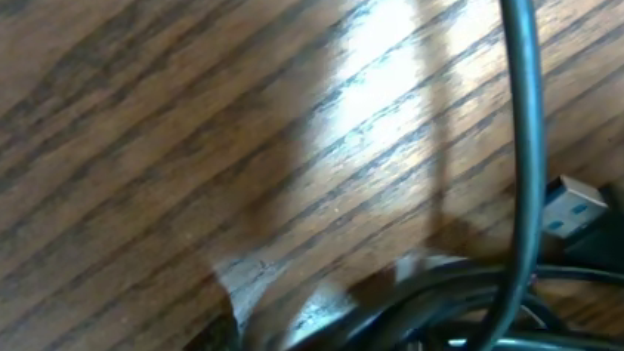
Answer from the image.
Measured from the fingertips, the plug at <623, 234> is 64 mm away.
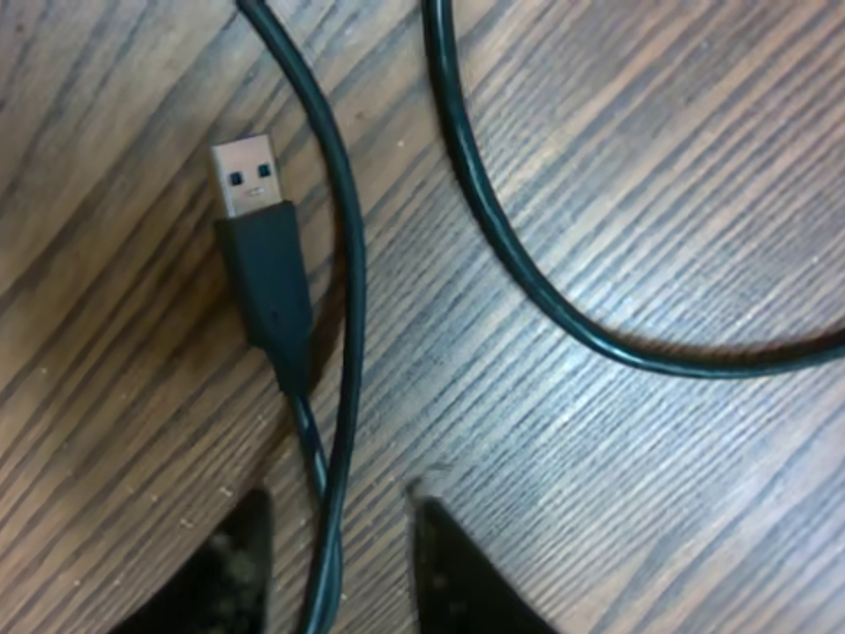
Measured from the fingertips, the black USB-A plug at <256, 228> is 53 mm away.
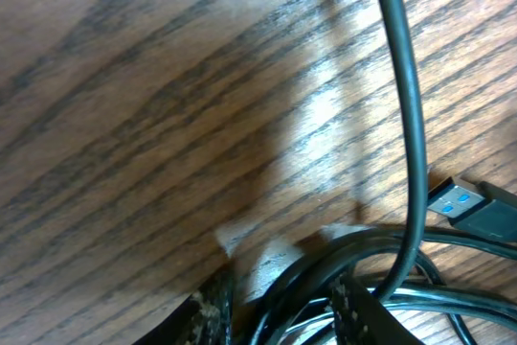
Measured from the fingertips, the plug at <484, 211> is 66 mm away.
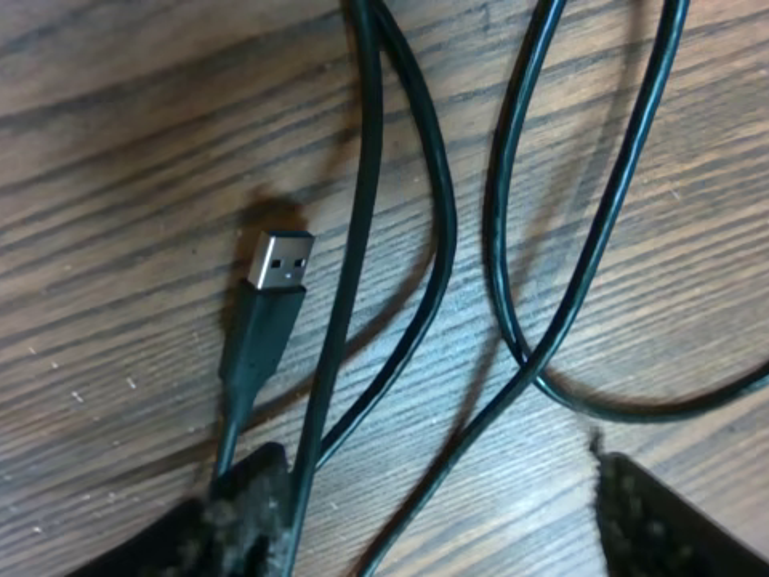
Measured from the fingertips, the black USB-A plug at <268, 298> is 53 mm away.
